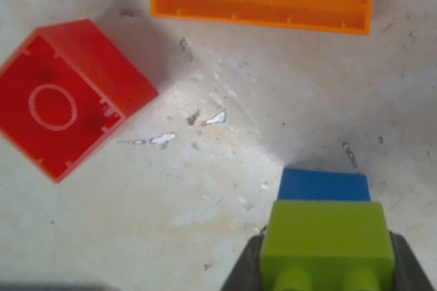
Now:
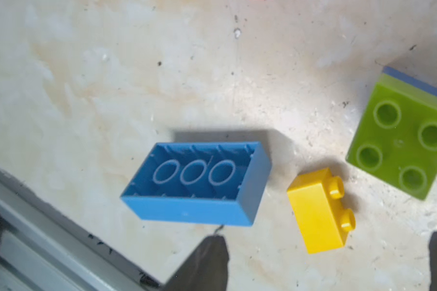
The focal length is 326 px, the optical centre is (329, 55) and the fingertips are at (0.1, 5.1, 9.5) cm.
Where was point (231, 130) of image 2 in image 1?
[51, 285]
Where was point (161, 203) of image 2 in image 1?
out of view
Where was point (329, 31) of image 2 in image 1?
[189, 188]
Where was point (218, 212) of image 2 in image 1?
out of view
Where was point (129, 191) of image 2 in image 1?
out of view
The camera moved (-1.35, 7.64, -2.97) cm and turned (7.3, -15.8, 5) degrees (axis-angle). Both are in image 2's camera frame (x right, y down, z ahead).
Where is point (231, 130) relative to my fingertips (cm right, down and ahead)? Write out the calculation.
In image 1: (51, 285)
Lens distortion: small
Corrected for the turn = (51, 285) rotated by (-7.3, 15.8, -5) degrees = (181, 325)
Disparity in y = 325 − 130 = 195 px
Pixels from centre = 325 − 55 = 270 px
Depth = (focal length × move down − pixels from centre × move ahead) / disparity = (326 × 7.64 − 270 × (-2.97)) / 195 = (2490.64 − (-801.9)) / 195 = 3292.54 / 195 = 16.9 cm
Right of the camera ≈ -5.1 cm
Down from the camera ≈ 3.6 cm
From the fingertips = (right, down, depth) − fingertips = (-5.1, 3.6, 16.9) − (0.1, 5.1, 9.5) = (-5.2, -1.5, 7.4) cm
Between the fingers? no
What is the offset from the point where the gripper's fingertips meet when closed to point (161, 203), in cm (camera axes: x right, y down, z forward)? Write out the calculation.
In image 1: out of view, so can't triangulate
Estimated depth ≈ 15.1 cm
Right of the camera ≈ -7.8 cm
Down from the camera ≈ 6.3 cm
From the fingertips = (right, down, depth) − fingertips = (-7.8, 6.3, 15.1) − (0.1, 5.1, 9.5) = (-7.9, 1.2, 5.6) cm
Between the fingers? no
